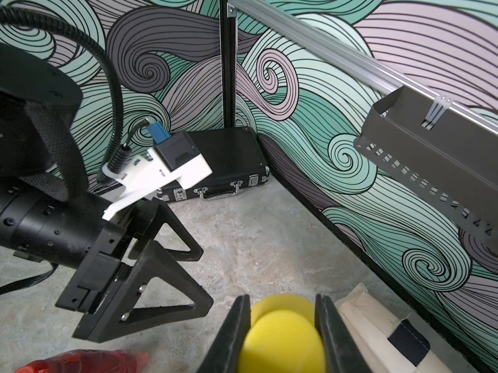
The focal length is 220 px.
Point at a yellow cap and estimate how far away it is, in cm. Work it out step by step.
Position in the image: (282, 346)
Edges: (243, 344), (322, 344)
Apparent size = 322 − 243 = 79 px
True size ≈ 2.6 cm
Distance = focal length × true size / apparent size = 220 × 2.6 / 79 = 7.2 cm
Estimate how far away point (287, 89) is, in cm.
57.2
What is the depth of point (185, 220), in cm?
56.6
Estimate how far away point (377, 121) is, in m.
0.28
